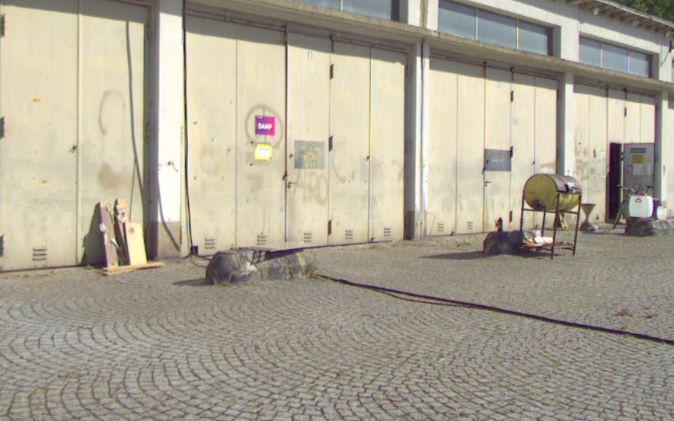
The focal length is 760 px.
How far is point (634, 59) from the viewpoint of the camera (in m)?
22.6

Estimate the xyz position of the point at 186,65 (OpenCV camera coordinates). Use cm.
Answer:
(-225, -208, 1104)

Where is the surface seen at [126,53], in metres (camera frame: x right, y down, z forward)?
(-2.94, -2.11, 10.22)

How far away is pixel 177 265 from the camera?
1008 cm

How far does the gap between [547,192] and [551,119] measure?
21.7 ft

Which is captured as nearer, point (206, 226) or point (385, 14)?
point (206, 226)

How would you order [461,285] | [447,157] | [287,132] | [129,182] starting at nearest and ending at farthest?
[461,285]
[129,182]
[287,132]
[447,157]

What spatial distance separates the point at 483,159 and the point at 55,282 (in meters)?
10.6

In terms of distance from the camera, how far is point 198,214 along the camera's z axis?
11.3 metres

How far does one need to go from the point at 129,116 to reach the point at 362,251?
457 centimetres

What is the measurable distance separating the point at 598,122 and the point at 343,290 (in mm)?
14225

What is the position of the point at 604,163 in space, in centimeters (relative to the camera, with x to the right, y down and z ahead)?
(701, -123, 2110)

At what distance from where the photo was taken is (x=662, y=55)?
77.0 feet

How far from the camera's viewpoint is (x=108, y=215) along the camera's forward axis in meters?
10.0

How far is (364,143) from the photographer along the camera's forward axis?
1398cm

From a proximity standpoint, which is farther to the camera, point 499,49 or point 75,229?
point 499,49

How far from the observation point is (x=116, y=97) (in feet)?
33.4

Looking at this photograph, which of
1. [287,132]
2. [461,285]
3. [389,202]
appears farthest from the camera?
[389,202]

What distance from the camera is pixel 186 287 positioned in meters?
8.32

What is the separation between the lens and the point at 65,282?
8.74 meters

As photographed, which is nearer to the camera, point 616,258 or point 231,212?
point 231,212

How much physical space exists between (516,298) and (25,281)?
566 centimetres

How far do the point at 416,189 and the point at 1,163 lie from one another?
8311 mm
